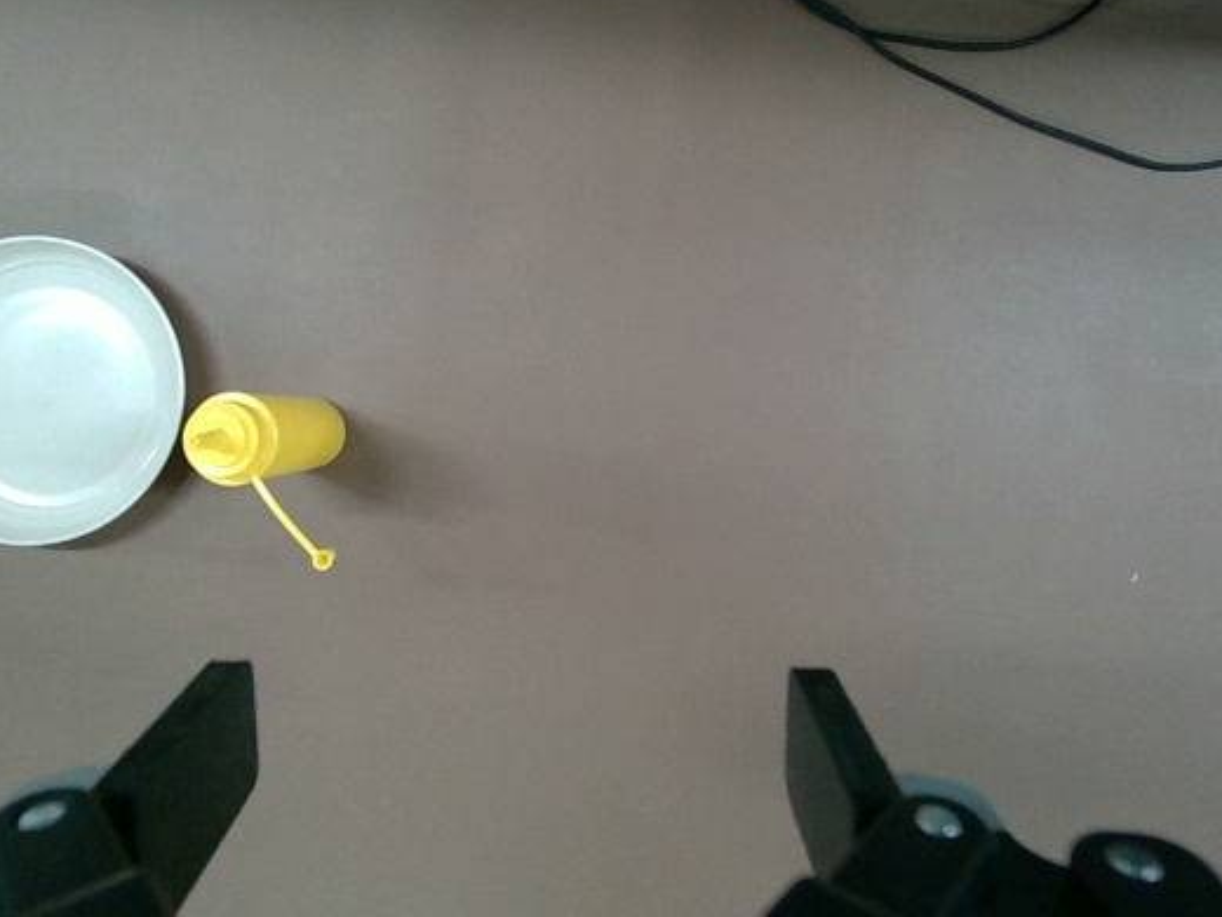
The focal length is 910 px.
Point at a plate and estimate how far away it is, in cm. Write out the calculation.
Pixel: (31, 377)
Edges: (29, 238), (29, 544)
Size in pixels = 544 − 238 = 306 px
Real size ≈ 19.7 cm
Depth = focal length × real size / size in pixels = 910 × 19.7 / 306 = 58.6 cm
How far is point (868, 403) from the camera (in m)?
0.598
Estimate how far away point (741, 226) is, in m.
0.605
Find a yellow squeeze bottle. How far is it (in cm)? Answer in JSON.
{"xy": [245, 436], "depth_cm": 45.0}
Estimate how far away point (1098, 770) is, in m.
0.585
